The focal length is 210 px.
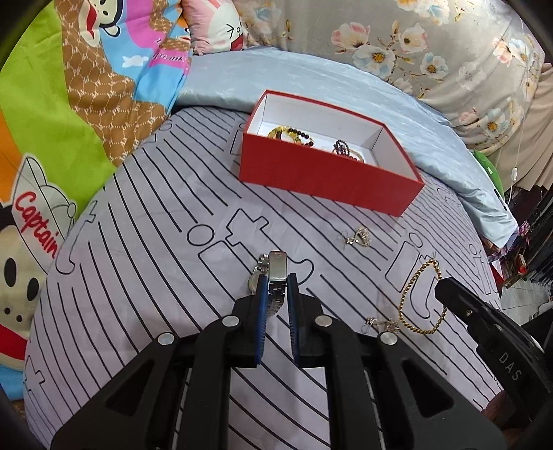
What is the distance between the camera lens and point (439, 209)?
0.31m

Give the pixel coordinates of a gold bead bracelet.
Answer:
(415,305)

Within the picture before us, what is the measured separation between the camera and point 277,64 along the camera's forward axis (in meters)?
0.61

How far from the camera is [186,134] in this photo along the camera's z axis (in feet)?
0.96

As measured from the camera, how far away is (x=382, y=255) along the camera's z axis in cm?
22.1

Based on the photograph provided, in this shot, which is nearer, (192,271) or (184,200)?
(192,271)

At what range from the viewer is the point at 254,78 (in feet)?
1.40

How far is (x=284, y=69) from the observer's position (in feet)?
1.86

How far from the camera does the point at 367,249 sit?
223 mm

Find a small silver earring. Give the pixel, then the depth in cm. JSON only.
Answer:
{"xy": [359, 237], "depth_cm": 23.2}

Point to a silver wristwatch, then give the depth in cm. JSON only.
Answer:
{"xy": [273, 273], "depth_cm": 12.6}

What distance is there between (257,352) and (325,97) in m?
0.53

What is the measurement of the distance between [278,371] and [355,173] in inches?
8.25

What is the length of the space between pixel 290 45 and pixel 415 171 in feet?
3.35

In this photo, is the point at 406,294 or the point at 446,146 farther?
the point at 446,146

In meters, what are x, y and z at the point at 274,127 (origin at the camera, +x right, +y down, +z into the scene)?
(-0.003, -0.175, 0.355)

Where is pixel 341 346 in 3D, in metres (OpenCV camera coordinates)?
(0.023, 0.043, 0.064)

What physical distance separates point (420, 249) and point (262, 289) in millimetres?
242

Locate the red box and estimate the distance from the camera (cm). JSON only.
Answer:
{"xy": [321, 173], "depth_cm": 22.9}

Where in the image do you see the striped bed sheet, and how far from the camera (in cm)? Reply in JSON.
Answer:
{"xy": [138, 242], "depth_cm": 17.3}

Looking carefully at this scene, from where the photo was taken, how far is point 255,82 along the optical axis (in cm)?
41.1

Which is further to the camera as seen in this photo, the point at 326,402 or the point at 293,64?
the point at 293,64
